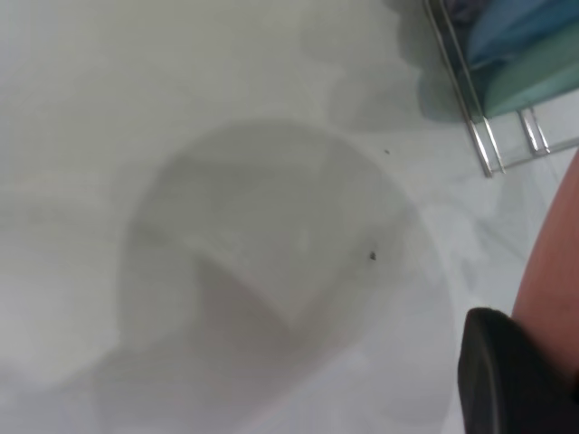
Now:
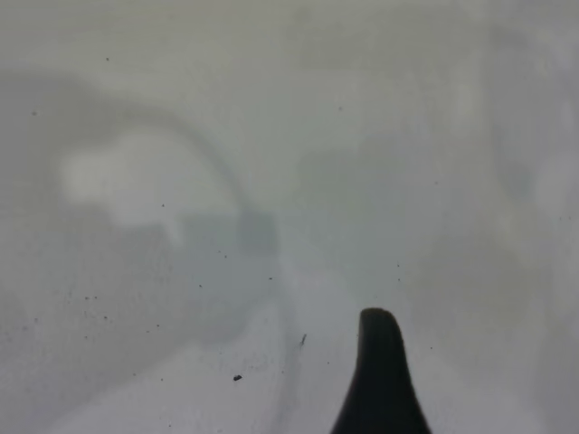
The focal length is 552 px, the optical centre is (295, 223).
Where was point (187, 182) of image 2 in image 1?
out of view
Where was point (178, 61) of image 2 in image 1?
out of view
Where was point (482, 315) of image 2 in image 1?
out of view
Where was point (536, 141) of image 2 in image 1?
[321, 360]
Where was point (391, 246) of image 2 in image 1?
out of view
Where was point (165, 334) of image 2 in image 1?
out of view
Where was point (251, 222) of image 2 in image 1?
out of view
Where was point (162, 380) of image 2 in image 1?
out of view
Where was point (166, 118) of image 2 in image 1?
out of view
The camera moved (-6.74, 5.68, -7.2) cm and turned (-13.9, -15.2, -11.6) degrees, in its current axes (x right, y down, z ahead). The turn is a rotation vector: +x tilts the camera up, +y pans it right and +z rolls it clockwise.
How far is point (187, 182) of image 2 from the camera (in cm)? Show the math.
Same point in image 1: out of view, so can't triangulate
Depth ≈ 23.2 cm
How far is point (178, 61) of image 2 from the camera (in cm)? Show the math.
Same point in image 1: out of view, so can't triangulate
Depth ≈ 22.5 cm
